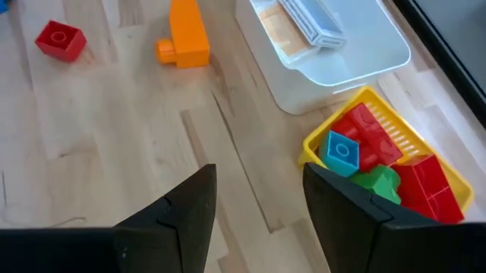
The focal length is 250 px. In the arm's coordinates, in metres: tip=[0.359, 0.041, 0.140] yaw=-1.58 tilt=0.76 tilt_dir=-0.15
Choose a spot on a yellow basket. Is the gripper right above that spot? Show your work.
Yellow basket: pixel (404, 132)
Spot straight below the gripper: (232, 210)
Error right in the picture ≈ 0.178 m
Error up in the picture ≈ 0.079 m
Picture right, in the arm's axes = (cos(yaw), sin(yaw)) = (cos(-1.58), sin(-1.58)) = (-0.009, -1.000)
Picture up, in the arm's axes = (-sin(yaw), cos(yaw)) = (1.000, -0.009)
Move = error right × picture right + error up × picture up = 0.178 × (-0.009, -1.000) + 0.079 × (1.000, -0.009) = (0.077, -0.179) m
Goal = tip + move = (0.359, 0.041) + (0.077, -0.179) = (0.436, -0.138) m
Distance to move = √(0.077² + (-0.179)²) = 0.195 m
Lined up (within 0.02 m)? 0.195 ≥ 0.02, so no
